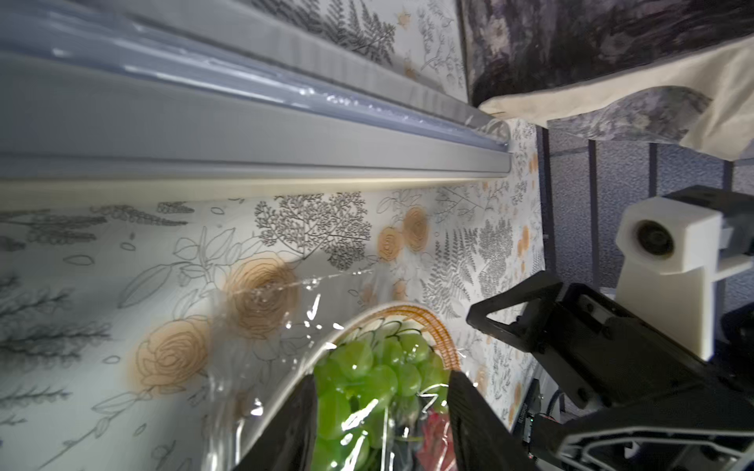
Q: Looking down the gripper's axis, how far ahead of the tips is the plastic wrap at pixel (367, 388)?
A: ~3.0 cm
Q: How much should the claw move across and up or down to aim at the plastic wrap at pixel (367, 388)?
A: Left: 0.7 cm, down: 4.6 cm
